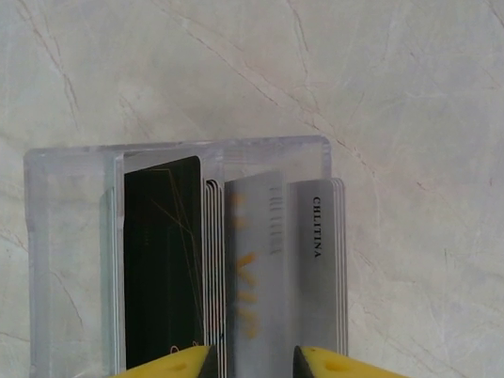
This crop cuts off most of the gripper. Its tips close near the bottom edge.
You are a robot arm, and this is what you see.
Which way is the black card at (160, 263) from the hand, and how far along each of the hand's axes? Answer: Left: 31 millimetres, up: 9 millimetres, forward: 35 millimetres.
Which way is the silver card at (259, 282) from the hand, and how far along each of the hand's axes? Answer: Right: 1 millimetre, up: 7 millimetres, forward: 27 millimetres.
